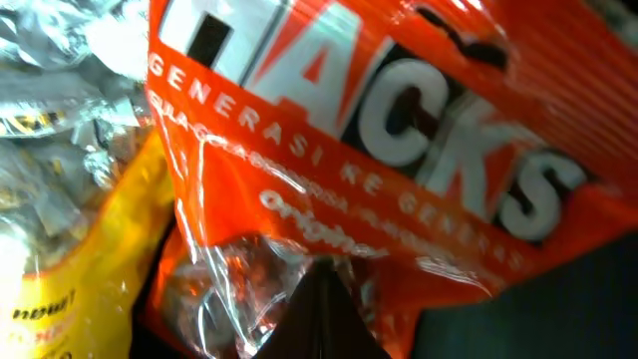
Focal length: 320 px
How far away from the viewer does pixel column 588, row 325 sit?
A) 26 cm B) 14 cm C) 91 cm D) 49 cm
B) 14 cm
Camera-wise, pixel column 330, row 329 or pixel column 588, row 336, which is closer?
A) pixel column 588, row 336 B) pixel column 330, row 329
B) pixel column 330, row 329
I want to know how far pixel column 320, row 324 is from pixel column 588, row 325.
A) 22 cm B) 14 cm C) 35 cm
B) 14 cm
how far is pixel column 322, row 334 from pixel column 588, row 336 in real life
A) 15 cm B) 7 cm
A) 15 cm
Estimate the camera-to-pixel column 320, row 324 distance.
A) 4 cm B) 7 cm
B) 7 cm
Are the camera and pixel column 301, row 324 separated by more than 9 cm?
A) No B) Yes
A) No
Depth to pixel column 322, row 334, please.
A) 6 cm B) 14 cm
A) 6 cm
